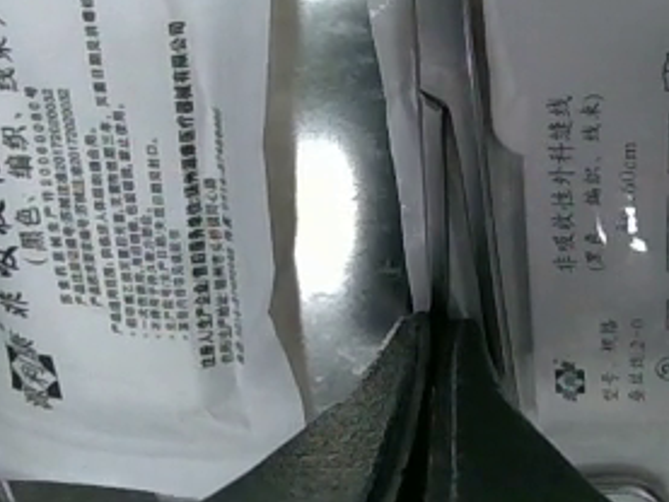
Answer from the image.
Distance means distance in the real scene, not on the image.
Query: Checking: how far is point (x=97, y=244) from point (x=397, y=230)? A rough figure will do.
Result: Estimated: 4 centimetres.
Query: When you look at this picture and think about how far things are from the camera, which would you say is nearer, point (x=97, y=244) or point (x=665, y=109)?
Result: The closer one is point (x=665, y=109).
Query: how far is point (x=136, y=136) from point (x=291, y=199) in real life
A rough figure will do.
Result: Approximately 2 centimetres.
